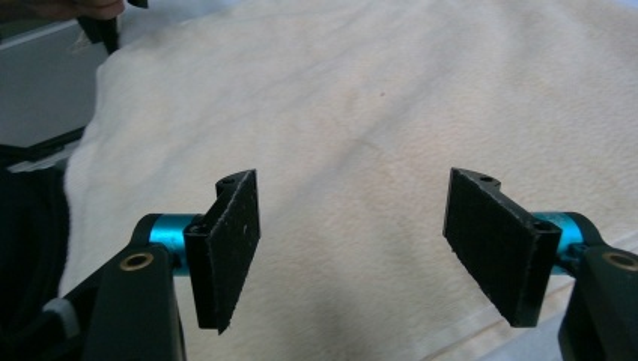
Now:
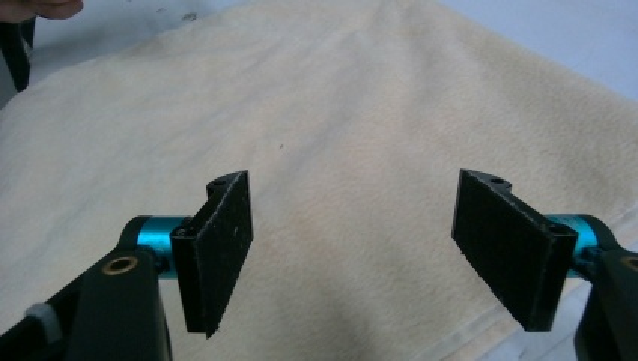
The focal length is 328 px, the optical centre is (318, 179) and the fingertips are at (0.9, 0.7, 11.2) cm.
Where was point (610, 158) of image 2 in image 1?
out of view
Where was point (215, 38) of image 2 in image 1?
[301, 3]
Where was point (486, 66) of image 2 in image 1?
[591, 26]
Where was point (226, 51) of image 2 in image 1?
[314, 14]
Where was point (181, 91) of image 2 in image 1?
[274, 46]
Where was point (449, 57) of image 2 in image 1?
[549, 17]
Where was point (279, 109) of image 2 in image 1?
[375, 63]
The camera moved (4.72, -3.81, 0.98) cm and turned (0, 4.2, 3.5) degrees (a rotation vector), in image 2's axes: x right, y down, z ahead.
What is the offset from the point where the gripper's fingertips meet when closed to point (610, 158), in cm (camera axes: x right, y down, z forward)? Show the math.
In image 1: out of view, so can't triangulate
Depth by eye ≈ 17.2 cm
Right of the camera ≈ 15.5 cm
Down from the camera ≈ -1.2 cm
Offset = (right, down, depth) - fingertips = (15.5, -1.2, 17.2) - (0.9, 0.7, 11.2) = (14.6, -1.9, 6.0) cm
If I closed now, would that point be between the fingertips? no
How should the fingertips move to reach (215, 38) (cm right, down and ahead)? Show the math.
In image 1: (301, 3)
Lens distortion: small
Corrected for the turn = (301, 3) rotated by (0, -4.2, -3.5) degrees = (266, 4)
Disparity in x = 266 - 215 = 51 px
Pixels from centre = 266 - 318 = -52 px
Depth = (focal length × move right - pixels from centre × move ahead) / disparity = (328 × 4.72 - (-52) × 0.98) / 51 = (1548.16 - (-50.96)) / 51 = 1599.12 / 51 = 31.4 cm
Right of the camera ≈ -9.9 cm
Down from the camera ≈ -13.7 cm
Offset = (right, down, depth) - fingertips = (-9.9, -13.7, 31.4) - (0.9, 0.7, 11.2) = (-10.8, -14.4, 20.2) cm
If I closed now, would that point be between the fingertips? no
